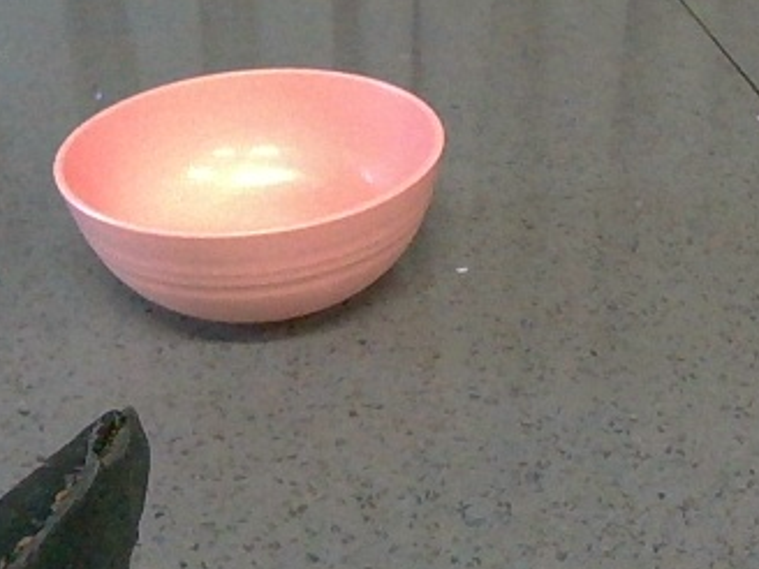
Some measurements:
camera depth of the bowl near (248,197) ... 38.0 centimetres
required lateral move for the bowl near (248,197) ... left
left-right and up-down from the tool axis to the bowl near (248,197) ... 7.8 centimetres left, 11.2 centimetres down
